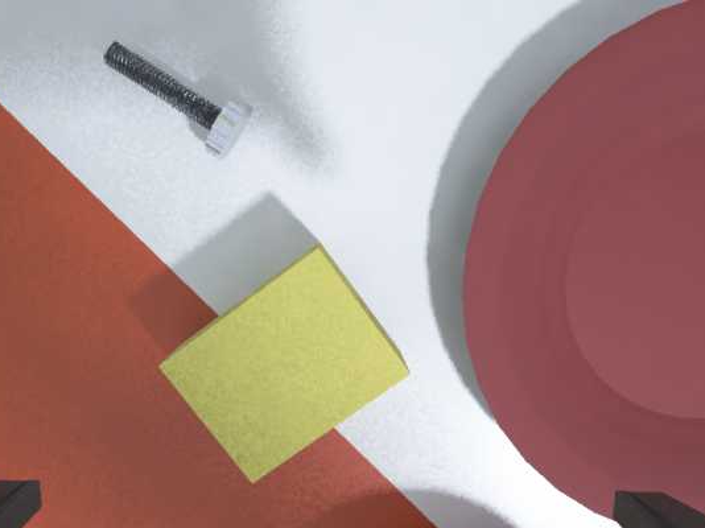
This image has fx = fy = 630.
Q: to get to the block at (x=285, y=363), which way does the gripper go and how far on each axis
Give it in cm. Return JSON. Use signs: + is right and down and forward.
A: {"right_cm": -1.2, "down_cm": -0.4, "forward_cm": 7.9}
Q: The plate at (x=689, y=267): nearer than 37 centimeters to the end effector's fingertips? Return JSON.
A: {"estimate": true}
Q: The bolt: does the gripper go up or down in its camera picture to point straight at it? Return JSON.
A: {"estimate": "up"}
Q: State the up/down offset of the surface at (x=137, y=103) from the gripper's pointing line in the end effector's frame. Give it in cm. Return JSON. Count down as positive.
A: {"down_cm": -8.2}
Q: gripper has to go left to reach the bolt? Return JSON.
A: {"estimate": true}
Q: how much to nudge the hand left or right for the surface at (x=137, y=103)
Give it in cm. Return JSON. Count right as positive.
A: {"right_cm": -6.1}
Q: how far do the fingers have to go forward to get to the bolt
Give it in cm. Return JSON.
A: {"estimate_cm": 9.7}
